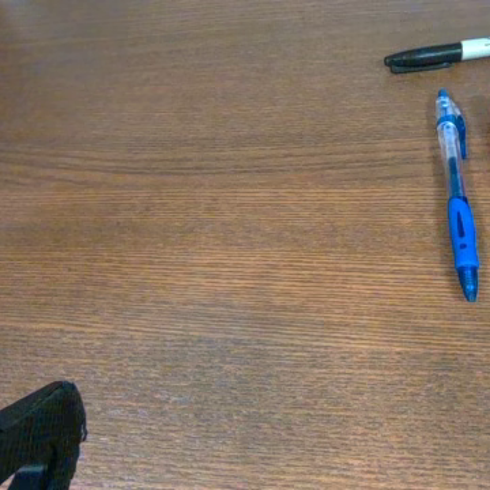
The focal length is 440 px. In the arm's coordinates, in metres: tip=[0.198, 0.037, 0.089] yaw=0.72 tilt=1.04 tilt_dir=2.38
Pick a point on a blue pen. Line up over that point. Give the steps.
Blue pen: at (452, 123)
Where the gripper would land: (340, 464)
Gap right in the picture ≈ 0.075 m
Gap up in the picture ≈ 0.179 m
Picture right, in the arm's axes = (cos(yaw), sin(yaw)) = (cos(0.72), sin(0.72)) = (0.752, 0.659)
Picture up, in the arm's axes = (-sin(yaw), cos(yaw)) = (-0.659, 0.752)
Move = gap right * picture right + gap up * picture up = 0.075 * (0.752, 0.659) + 0.179 * (-0.659, 0.752) = (-0.062, 0.184) m
Goal = tip + move = (0.198, 0.037) + (-0.062, 0.184) = (0.136, 0.221) m
Distance to move = sqrt((-0.062)^2 + 0.184^2) = 0.194 m
Lined up to begin with (within 0.02 m)? 0.194 >= 0.02, so no
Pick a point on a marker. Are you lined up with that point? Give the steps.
Marker: at (433, 56)
Where the gripper would land: (340, 464)
Gap right in the picture ≈ 0.074 m
Gap up in the picture ≈ 0.245 m
Picture right, in the arm's axes = (cos(yaw), sin(yaw)) = (cos(0.72), sin(0.72)) = (0.752, 0.659)
Picture up, in the arm's axes = (-sin(yaw), cos(yaw)) = (-0.659, 0.752)
Move = gap right * picture right + gap up * picture up = 0.074 * (0.752, 0.659) + 0.245 * (-0.659, 0.752) = (-0.106, 0.233) m
Goal = tip + move = (0.198, 0.037) + (-0.106, 0.233) = (0.092, 0.270) m
Distance to move = sqrt((-0.106)^2 + 0.233^2) = 0.256 m
Lined up (within 0.02 m)? 0.256 >= 0.02, so no
